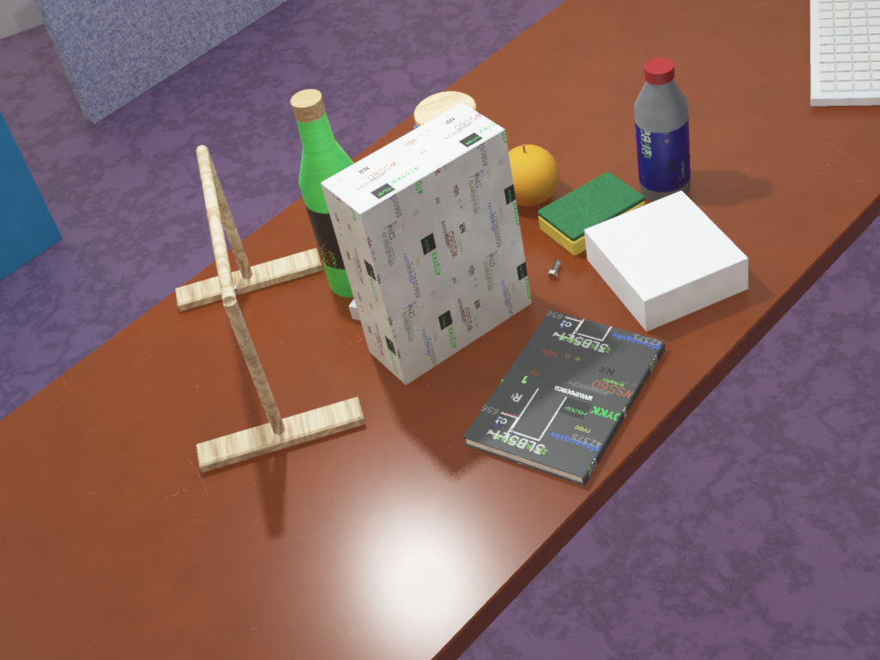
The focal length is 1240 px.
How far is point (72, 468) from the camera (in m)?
1.201
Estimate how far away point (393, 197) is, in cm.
107.2
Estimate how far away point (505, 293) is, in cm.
122.8
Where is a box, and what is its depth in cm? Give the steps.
Pixel: (431, 240)
Opposite edges: (345, 269), (519, 219)
Size in the image = √((519 - 345)² + (269 - 219)²) = 181 px
Physical size ≈ 17.2 cm
Distance from the camera = focal length × physical size / size in the image = 1240 × 17.2 / 181 = 117.8 cm
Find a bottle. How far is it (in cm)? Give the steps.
Pixel: (662, 133)
Opposite edges: (658, 57), (665, 196)
Size in the image = √((665 - 658)² + (196 - 57)²) = 139 px
Physical size ≈ 15.2 cm
Distance from the camera = focal length × physical size / size in the image = 1240 × 15.2 / 139 = 135.6 cm
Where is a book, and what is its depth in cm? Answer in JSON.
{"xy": [565, 396], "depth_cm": 114.8}
